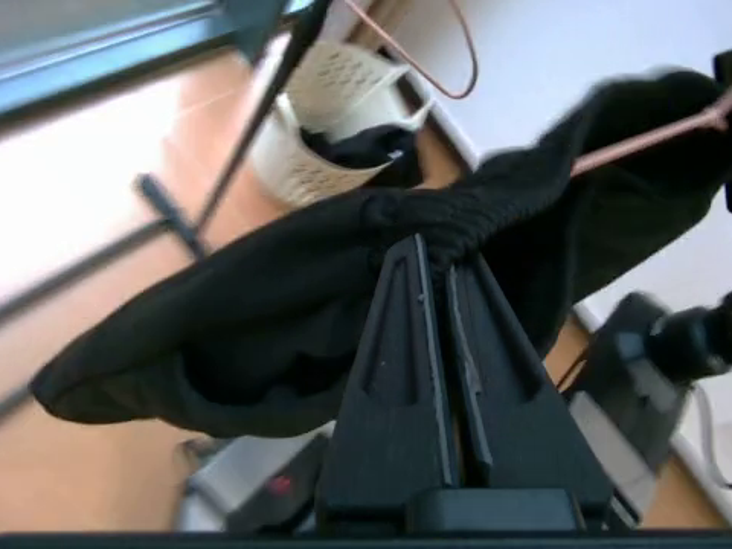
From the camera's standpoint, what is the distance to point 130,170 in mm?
1234

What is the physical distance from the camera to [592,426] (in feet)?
1.777

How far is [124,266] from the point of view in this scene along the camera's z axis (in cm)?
116.7

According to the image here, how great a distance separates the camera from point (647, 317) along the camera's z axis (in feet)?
2.045

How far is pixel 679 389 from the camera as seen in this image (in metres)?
0.608

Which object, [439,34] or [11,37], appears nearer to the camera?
[11,37]

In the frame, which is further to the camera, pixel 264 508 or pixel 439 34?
pixel 439 34

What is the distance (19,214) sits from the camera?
1099 millimetres

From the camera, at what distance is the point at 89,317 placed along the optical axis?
110.2 centimetres

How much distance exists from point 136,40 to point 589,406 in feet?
4.340

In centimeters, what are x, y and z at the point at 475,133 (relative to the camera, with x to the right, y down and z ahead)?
(36.0, -46.1, 159.2)

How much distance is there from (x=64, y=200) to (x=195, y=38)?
559 millimetres

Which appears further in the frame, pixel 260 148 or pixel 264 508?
pixel 260 148

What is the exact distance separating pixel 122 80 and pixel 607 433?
1318mm

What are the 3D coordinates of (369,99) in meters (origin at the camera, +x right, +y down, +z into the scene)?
(0.016, -0.483, 1.366)

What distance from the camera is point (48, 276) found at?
1086 mm

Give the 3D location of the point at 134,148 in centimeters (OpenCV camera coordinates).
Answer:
(-56.4, -31.1, 125.5)

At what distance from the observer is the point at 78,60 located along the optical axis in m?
1.184

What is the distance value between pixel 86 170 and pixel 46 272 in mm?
260

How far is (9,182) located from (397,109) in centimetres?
91.1

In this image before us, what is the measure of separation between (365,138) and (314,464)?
776 mm
